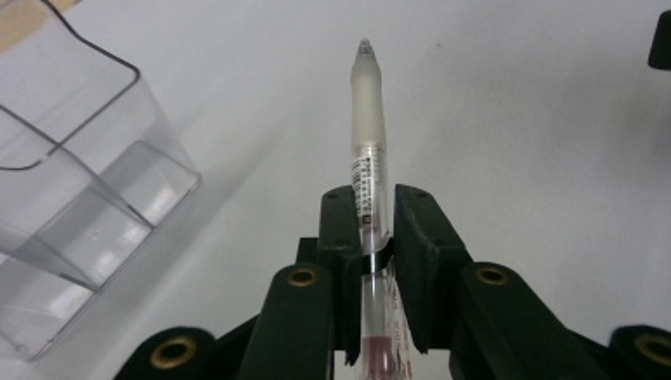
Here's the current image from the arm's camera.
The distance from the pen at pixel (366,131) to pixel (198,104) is 0.20 metres.
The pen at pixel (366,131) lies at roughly 0.10 metres from the camera.
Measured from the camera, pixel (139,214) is 0.20 metres away.
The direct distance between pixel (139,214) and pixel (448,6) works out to 0.28 metres.
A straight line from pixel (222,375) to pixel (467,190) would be 0.20 metres long.
